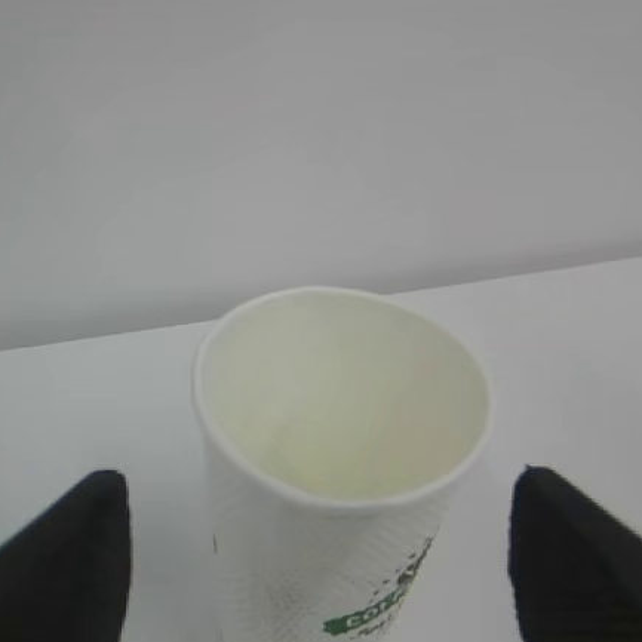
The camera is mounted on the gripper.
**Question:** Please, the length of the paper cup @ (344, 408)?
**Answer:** 11.9 cm.

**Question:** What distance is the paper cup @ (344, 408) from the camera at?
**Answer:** 25.0 cm.

